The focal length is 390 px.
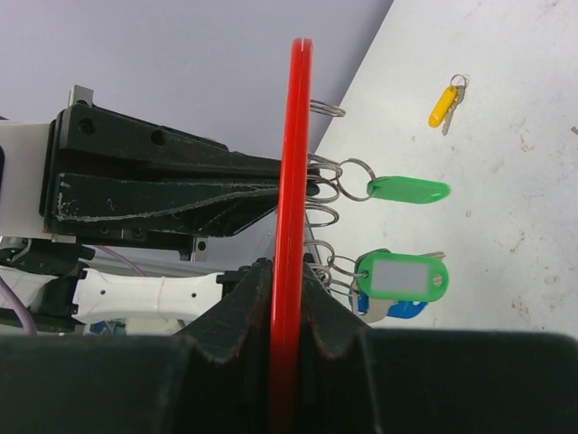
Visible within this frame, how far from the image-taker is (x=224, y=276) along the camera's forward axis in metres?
0.54

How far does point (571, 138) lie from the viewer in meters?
0.29

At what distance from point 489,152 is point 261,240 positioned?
23.02 inches

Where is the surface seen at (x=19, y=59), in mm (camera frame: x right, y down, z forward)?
(-397, -232, 570)

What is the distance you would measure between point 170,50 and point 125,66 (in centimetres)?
7.3

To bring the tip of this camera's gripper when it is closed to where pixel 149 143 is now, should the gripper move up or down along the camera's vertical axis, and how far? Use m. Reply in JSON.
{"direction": "up", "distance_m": 0.054}

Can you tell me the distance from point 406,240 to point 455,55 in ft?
0.69

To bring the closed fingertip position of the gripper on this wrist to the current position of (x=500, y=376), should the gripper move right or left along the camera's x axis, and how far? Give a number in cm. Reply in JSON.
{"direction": "right", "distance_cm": 2.0}

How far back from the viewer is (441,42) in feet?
1.50

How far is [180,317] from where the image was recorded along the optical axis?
20.62 inches

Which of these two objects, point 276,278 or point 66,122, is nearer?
point 276,278

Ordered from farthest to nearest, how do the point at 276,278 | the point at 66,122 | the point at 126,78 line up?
the point at 126,78 > the point at 66,122 > the point at 276,278

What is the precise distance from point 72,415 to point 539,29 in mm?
428

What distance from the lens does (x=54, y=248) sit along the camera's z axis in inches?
11.66

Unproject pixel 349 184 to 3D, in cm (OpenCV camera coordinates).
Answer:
(9.2, -4.8, 59.0)

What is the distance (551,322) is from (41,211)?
13.06 inches

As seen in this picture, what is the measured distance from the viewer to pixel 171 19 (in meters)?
0.57

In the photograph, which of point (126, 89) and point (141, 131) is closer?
point (141, 131)

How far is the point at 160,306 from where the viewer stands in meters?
0.52

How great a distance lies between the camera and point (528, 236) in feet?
1.02

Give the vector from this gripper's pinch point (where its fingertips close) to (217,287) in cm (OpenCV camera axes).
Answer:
(-9.4, 7.7, 38.3)

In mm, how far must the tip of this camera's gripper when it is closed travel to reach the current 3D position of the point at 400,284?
64

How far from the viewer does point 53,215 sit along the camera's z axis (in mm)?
176

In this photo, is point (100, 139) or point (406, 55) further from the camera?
point (406, 55)

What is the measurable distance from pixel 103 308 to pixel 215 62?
0.40m

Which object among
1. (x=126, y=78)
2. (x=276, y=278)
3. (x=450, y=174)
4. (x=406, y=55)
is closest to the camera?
(x=276, y=278)

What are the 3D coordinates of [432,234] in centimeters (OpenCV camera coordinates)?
(15.0, 1.8, 41.0)
